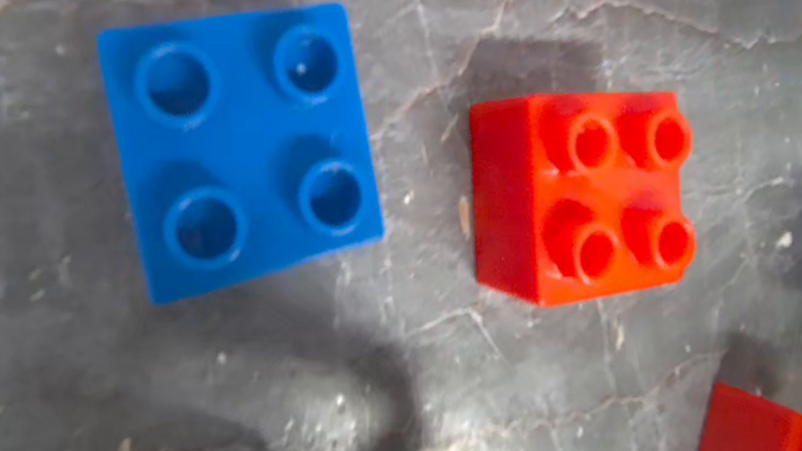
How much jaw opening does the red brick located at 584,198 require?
3.6cm

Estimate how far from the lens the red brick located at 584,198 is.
9.7cm

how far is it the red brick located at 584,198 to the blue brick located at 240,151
5.6cm

